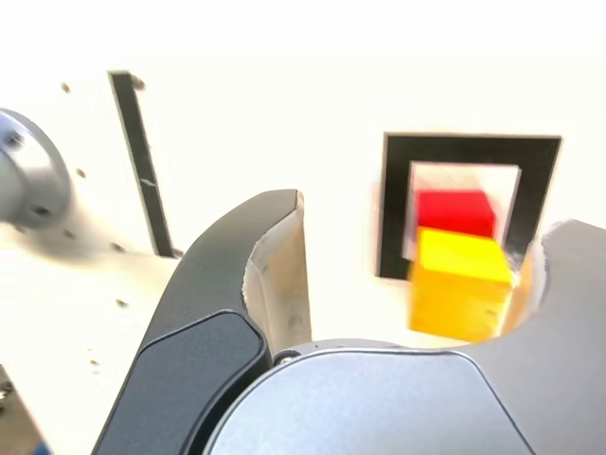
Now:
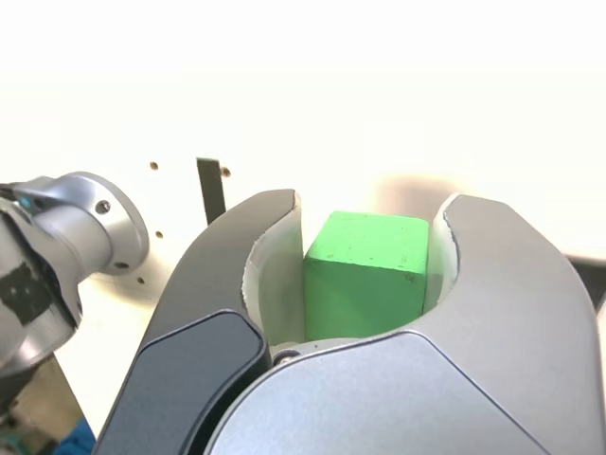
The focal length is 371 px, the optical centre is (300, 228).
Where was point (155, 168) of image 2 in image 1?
[67, 91]
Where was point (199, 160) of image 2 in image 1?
[112, 75]
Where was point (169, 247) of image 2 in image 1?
[93, 189]
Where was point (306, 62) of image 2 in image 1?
out of view
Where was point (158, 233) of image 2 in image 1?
[79, 172]
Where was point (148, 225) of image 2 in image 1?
[67, 162]
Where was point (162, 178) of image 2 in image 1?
[76, 103]
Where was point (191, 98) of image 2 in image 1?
out of view
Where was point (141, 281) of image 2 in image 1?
[69, 234]
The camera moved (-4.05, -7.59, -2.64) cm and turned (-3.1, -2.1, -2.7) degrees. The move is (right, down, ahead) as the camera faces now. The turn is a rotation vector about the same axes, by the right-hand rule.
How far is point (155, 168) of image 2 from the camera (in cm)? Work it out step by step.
Same point in image 1: (67, 91)
Lens distortion: small
Without the rotation = (67, 91) rotated by (3.1, 2.1, 2.7) degrees = (88, 60)
Disparity in y = 60 - 168 = -108 px
Pixels from centre = 60 - 228 = -168 px
Depth = (focal length * move down - pixels from centre * move ahead) / disparity = (371 * (-7.59) - (-168) * (-2.64)) / (-108) = (-2815.89 - 443.52) / (-108) = -3259.41 / (-108) = 30.2 cm
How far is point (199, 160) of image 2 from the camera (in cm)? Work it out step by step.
Same point in image 1: (112, 75)
Lens distortion: small
Without the rotation = (112, 75) rotated by (3.1, 2.1, 2.7) degrees = (132, 45)
Disparity in y = 45 - 160 = -115 px
Pixels from centre = 45 - 228 = -183 px
Depth = (focal length * move down - pixels from centre * move ahead) / disparity = (371 * (-7.59) - (-183) * (-2.64)) / (-115) = (-2815.89 - 483.12) / (-115) = -3299.01 / (-115) = 28.7 cm
